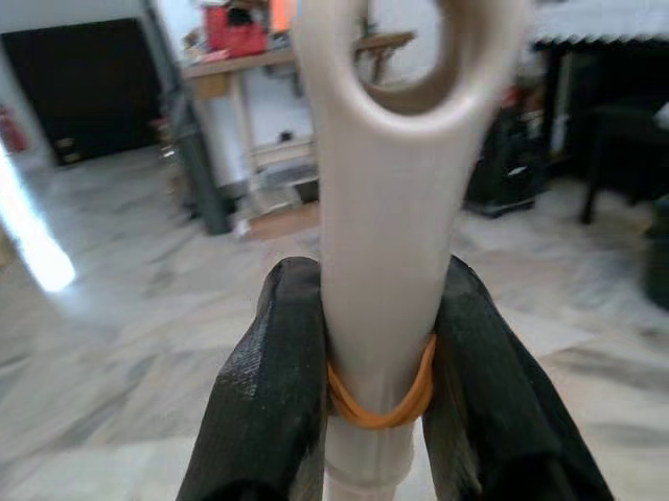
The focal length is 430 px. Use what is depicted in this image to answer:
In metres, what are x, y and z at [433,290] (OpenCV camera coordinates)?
(0.014, 0.007, 0.066)

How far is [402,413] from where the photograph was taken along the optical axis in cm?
7.4

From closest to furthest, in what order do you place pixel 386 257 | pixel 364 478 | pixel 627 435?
pixel 386 257 → pixel 364 478 → pixel 627 435

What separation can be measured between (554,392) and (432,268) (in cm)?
2.8

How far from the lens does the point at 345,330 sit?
0.070 meters

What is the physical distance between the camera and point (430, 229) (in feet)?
0.202

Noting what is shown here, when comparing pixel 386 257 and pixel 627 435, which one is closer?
pixel 386 257

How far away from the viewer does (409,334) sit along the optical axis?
0.068 metres

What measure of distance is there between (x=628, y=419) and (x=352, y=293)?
1.075m

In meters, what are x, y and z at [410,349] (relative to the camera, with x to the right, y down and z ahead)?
(0.012, 0.017, 0.070)

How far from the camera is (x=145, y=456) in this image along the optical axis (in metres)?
0.935

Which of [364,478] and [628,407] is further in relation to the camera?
[628,407]

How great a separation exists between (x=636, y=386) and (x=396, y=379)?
3.671 ft

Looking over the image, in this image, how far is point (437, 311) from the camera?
0.233ft

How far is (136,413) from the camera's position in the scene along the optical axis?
103.6 cm

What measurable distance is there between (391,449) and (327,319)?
1.51 inches

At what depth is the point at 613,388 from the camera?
0.943 metres

